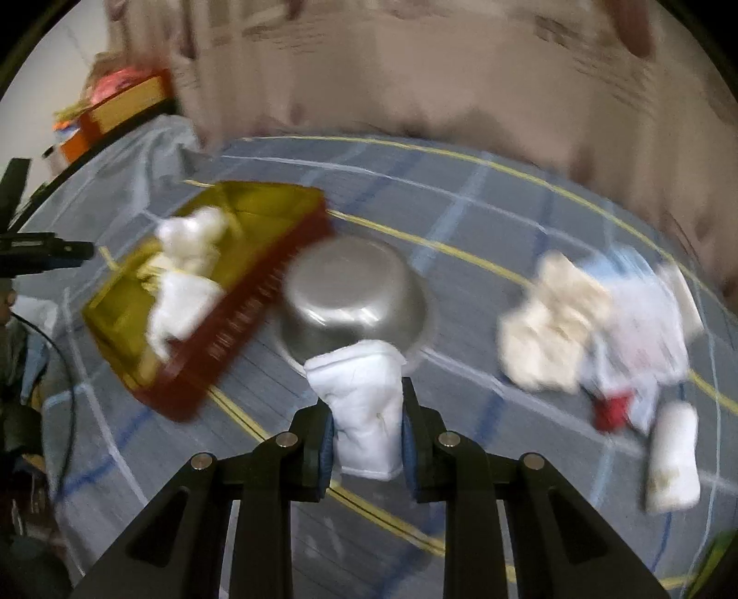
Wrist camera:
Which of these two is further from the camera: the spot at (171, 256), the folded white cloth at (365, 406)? The spot at (171, 256) is deeper.
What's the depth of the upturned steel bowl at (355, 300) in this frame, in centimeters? I'd estimate 17 centimeters.
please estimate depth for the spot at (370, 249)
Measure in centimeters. Around 20 centimeters.
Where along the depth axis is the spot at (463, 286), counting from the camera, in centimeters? I'd estimate 23 centimeters.
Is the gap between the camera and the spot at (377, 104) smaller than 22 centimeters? No.
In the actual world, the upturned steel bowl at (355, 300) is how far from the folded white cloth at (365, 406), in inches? About 4 inches apart.
